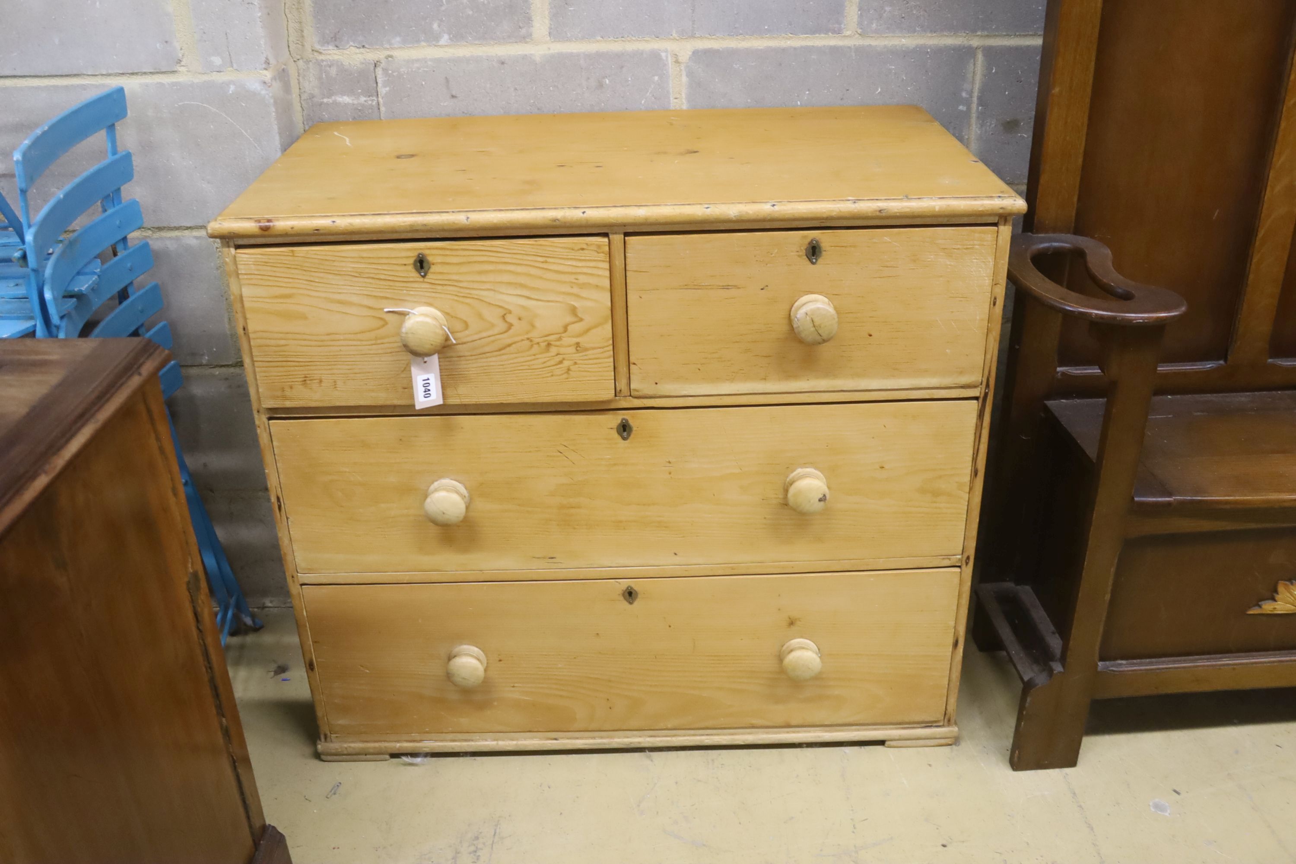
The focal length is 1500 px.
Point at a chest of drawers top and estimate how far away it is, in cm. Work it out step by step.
Pixel: (617, 176)
Opposite edges: (209, 228), (980, 163)
Apparent size = √((980 - 209)² + (228 - 163)²) = 774 px
Physical size ≈ 95.7 cm
Distance from the camera = focal length · physical size / apparent size = 1500 · 95.7 / 774 = 185.5 cm
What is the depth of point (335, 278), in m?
1.77
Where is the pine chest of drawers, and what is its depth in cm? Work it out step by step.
Pixel: (625, 424)
Opposite edges: (262, 424), (988, 417)
Apparent size = √((988 - 262)² + (424 - 417)²) = 726 px
Physical size ≈ 91.3 cm
Distance from the camera = focal length · physical size / apparent size = 1500 · 91.3 / 726 = 188.6 cm
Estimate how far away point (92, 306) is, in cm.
202.7
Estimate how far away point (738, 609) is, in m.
2.00
